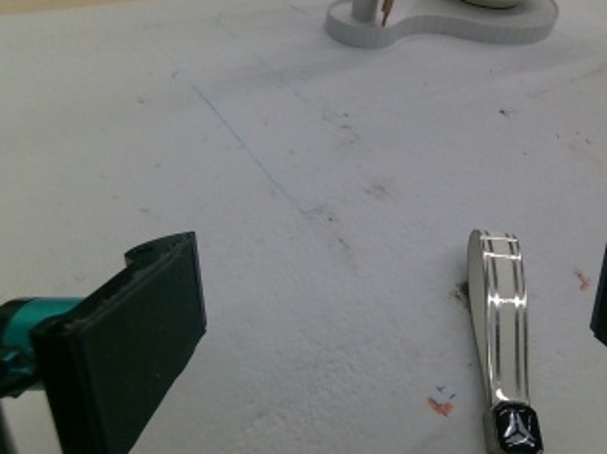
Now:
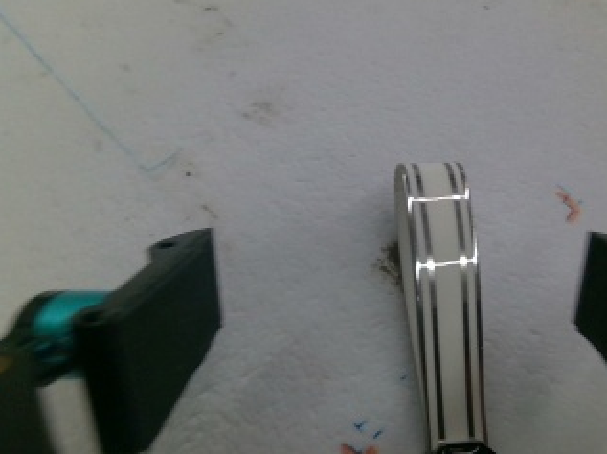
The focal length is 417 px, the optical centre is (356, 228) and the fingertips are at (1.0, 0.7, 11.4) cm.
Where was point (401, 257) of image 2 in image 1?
[469, 291]
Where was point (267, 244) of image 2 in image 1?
[380, 268]
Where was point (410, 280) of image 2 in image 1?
[480, 303]
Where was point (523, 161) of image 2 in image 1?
[551, 249]
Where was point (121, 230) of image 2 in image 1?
[286, 244]
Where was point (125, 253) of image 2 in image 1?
[288, 258]
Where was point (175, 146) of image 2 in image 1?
[322, 202]
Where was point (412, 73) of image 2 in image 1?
[476, 184]
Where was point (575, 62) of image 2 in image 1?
[585, 194]
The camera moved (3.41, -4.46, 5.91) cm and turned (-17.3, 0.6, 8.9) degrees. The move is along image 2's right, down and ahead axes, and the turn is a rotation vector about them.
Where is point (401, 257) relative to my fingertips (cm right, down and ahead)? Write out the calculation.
In image 1: (469, 291)
Lens distortion: small
Corrected for the turn = (469, 291) rotated by (17.3, -0.6, -8.9) degrees = (464, 147)
Parallax in y = 147 - 257 = -110 px
Pixels from centre = 147 - 228 = -81 px
Depth = (focal length * move down - pixels from centre * move ahead) / parallax = (417 * (-4.46) - (-81) * 5.91) / (-110) = (-1859.82 - (-478.71)) / (-110) = -1381.11 / (-110) = 12.6 cm
Right of the camera = (x - centre x) * depth / focal length = (401 - 356) * 12.6 / 417 = 1.4 cm
Down from the camera = (y - centre y) * depth / focal length = (257 - 228) * 12.6 / 417 = 0.9 cm
From the fingertips = (right, down, depth) - fingertips = (1.4, 0.9, 12.6) - (1.0, 0.7, 11.4) = (0.4, 0.2, 1.2) cm
Is that point where the fingertips would close? maybe
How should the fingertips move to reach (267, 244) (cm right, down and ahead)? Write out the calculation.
In image 1: (380, 268)
Lens distortion: small
Corrected for the turn = (380, 268) rotated by (17.3, -0.6, -8.9) degrees = (372, 137)
Parallax in y = 137 - 244 = -107 px
Pixels from centre = 137 - 228 = -91 px
Depth = (focal length * move down - pixels from centre * move ahead) / parallax = (417 * (-4.46) - (-91) * 5.91) / (-107) = (-1859.82 - (-537.81)) / (-107) = -1322.01 / (-107) = 12.4 cm
Right of the camera = (x - centre x) * depth / focal length = (267 - 356) * 12.4 / 417 = -2.6 cm
Down from the camera = (y - centre y) * depth / focal length = (244 - 228) * 12.4 / 417 = 0.5 cm
From the fingertips = (right, down, depth) - fingertips = (-2.6, 0.5, 12.4) - (1.0, 0.7, 11.4) = (-3.6, -0.2, 1.0) cm
Is that point where the fingertips would close? maybe
